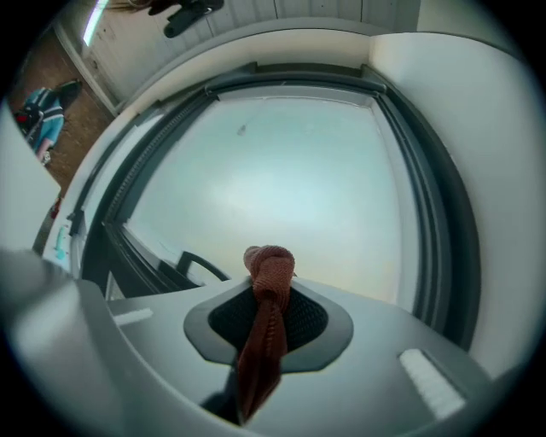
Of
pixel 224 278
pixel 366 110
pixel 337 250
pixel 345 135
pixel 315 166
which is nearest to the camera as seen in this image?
pixel 224 278

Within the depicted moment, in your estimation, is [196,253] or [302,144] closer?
[196,253]

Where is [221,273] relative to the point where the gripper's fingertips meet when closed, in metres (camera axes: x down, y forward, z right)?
(0.032, 0.062, -0.068)

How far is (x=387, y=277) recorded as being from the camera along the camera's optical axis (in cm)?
16.7

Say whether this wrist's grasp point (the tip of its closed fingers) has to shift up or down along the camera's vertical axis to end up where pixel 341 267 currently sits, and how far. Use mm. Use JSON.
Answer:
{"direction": "down", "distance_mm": 34}

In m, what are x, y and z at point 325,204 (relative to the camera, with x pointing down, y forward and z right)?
(-0.020, 0.237, 0.099)

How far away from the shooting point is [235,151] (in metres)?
0.337

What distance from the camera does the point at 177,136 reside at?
1.402 feet

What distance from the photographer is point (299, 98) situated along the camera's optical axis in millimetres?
436

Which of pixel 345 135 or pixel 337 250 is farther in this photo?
pixel 345 135

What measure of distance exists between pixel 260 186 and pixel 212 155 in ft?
0.691

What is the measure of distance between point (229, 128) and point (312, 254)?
1.575ft

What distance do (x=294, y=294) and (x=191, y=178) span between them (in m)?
0.383

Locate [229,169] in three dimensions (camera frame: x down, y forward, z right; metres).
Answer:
(-0.116, 0.312, -0.114)

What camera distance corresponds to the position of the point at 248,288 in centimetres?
8.1

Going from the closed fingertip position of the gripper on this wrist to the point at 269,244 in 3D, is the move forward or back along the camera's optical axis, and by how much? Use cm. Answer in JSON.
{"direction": "forward", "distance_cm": 11.7}

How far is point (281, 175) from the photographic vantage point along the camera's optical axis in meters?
0.278

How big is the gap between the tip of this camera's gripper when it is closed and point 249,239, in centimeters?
13.1

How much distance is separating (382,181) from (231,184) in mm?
349

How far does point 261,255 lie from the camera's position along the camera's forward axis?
9.3 centimetres

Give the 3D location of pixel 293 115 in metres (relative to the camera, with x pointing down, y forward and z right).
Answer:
(-0.338, 0.376, 0.069)

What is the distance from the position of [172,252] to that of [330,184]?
0.377 m

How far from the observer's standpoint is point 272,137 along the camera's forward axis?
337 mm

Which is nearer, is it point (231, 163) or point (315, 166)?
point (315, 166)

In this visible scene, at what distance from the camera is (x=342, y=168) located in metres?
0.264

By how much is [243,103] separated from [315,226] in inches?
24.98

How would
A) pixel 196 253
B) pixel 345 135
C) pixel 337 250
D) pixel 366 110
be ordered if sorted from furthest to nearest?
pixel 366 110 → pixel 345 135 → pixel 196 253 → pixel 337 250
